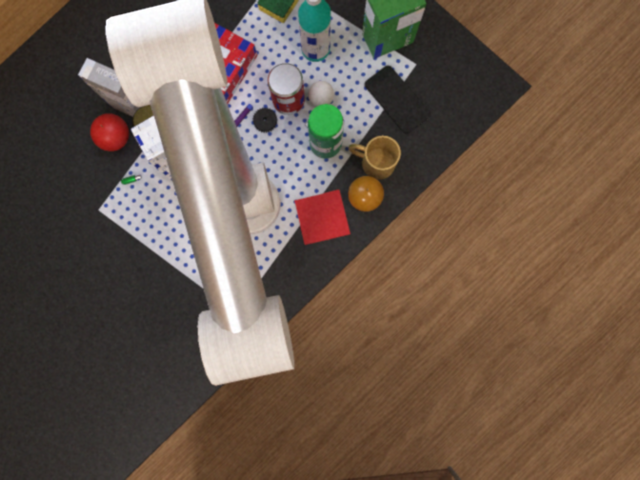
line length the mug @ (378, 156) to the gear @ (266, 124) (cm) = 26
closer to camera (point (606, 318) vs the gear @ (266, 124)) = gear @ (266, 124)
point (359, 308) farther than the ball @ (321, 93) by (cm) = 74
